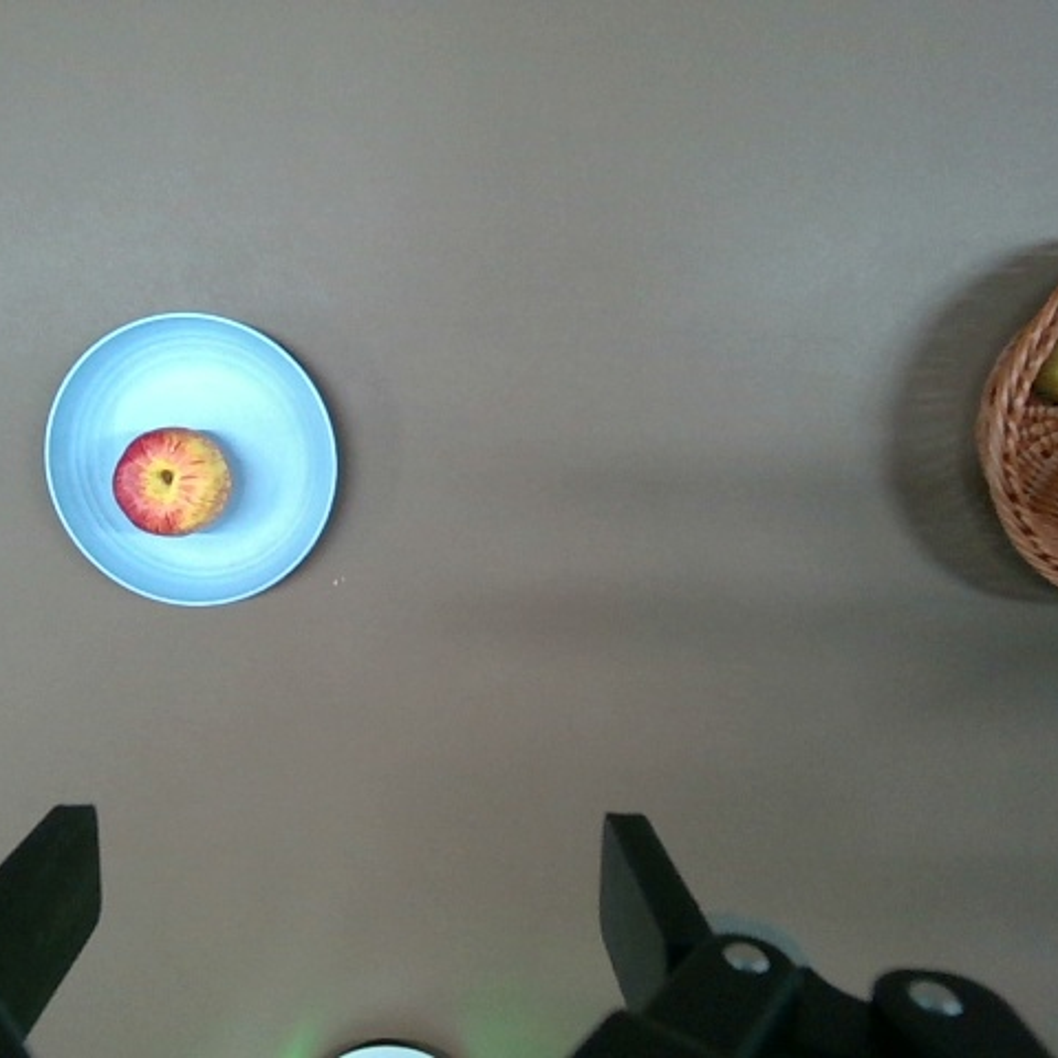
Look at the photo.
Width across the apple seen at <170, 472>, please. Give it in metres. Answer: ~0.073 m
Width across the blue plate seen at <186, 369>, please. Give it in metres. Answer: ~0.198 m
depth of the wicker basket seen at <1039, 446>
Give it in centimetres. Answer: ~57.8 cm
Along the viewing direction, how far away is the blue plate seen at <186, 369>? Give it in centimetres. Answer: ~58.2 cm
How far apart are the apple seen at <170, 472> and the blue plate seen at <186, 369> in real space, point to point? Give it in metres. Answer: ~0.087 m
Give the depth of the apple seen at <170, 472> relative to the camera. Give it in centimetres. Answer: ~53.7 cm
